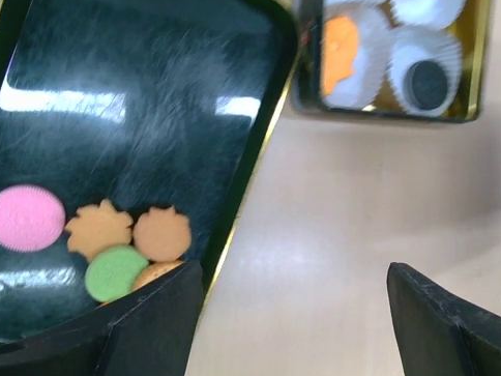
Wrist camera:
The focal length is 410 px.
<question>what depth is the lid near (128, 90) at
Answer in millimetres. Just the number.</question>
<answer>286</answer>
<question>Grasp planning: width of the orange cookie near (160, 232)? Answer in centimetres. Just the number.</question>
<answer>4.1</answer>
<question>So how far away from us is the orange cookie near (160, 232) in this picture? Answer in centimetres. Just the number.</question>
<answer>29.8</answer>
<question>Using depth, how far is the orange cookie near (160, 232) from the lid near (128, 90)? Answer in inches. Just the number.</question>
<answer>4.1</answer>
